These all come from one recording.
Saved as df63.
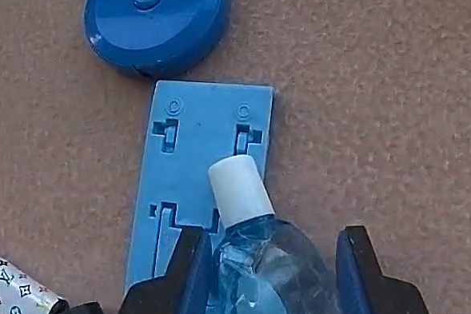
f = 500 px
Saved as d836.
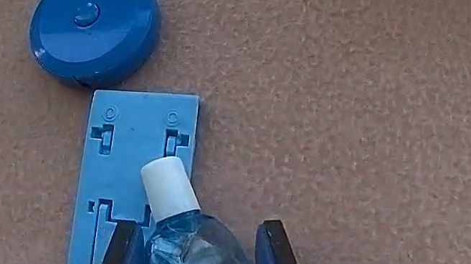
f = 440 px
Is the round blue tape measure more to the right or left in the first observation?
left
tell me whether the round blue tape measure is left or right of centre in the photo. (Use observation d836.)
left
